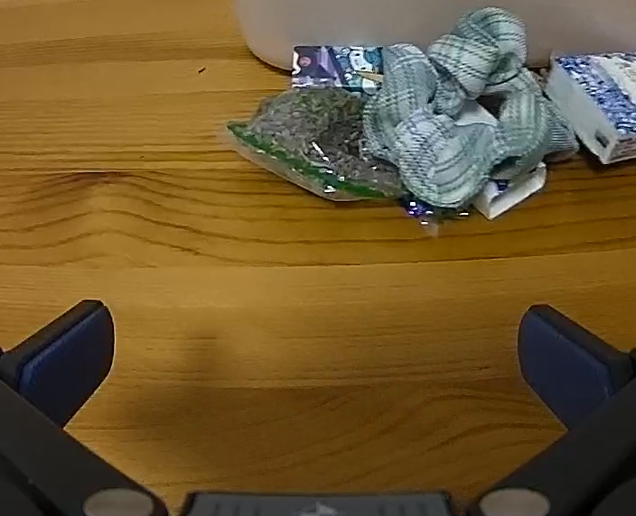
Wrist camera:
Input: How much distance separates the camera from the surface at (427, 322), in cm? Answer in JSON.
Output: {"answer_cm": 22.9}
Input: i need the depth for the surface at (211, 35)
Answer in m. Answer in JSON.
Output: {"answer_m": 0.325}
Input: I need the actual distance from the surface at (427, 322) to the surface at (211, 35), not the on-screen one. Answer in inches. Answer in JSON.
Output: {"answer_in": 7.4}
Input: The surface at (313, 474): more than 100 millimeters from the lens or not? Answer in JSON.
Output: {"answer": true}
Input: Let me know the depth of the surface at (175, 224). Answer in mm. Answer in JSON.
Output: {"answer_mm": 256}
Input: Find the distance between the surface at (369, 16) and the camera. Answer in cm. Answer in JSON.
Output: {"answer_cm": 26.3}
